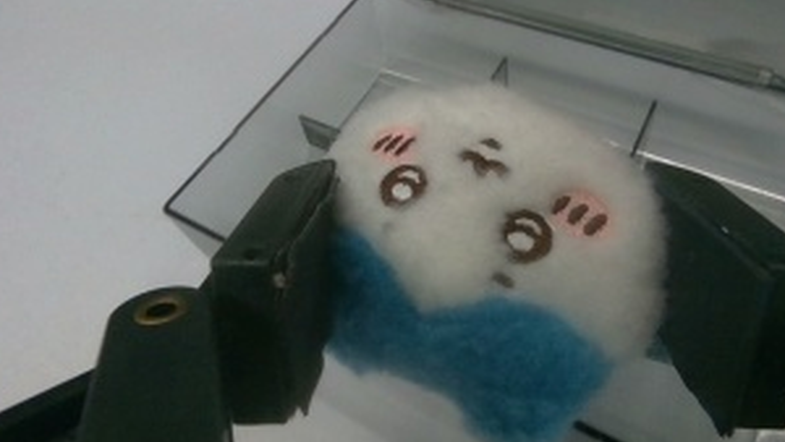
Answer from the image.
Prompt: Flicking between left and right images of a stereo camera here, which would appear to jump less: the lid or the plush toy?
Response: The lid.

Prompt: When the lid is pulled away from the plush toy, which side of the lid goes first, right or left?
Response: Right.

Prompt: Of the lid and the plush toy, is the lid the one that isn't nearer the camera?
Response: Yes.

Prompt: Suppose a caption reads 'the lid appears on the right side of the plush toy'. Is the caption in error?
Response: No.

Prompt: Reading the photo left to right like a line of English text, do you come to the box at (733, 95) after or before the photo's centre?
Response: After.

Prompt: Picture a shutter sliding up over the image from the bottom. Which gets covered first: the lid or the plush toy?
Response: The plush toy.

